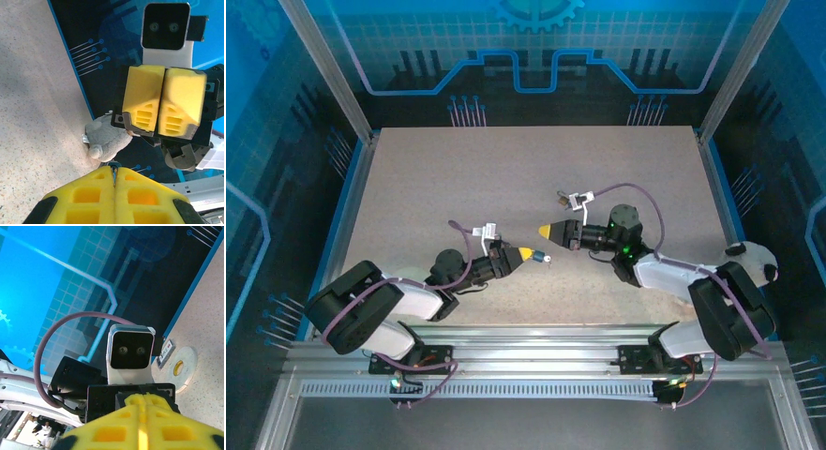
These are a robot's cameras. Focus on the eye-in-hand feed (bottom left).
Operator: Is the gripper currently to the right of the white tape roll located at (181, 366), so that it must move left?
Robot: No.
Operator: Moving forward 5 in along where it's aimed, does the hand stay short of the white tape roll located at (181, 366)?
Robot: Yes.
